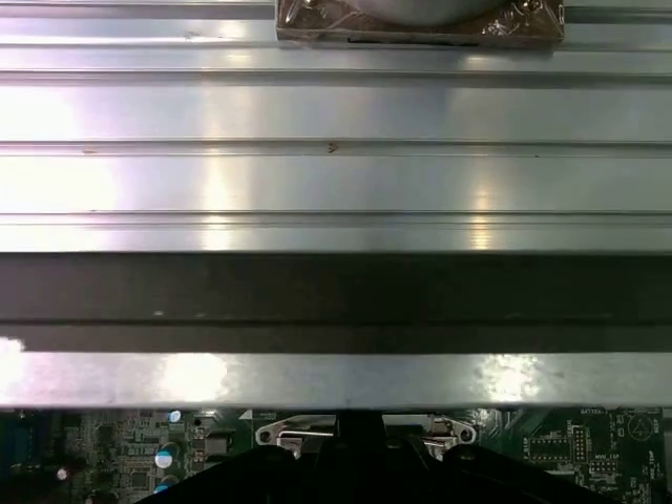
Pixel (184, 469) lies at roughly 191 mm from the camera.
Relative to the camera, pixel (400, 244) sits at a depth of 231 mm.
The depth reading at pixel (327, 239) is 230 mm.
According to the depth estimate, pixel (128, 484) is 190 mm from the camera.
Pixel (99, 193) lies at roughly 229 mm from the camera.
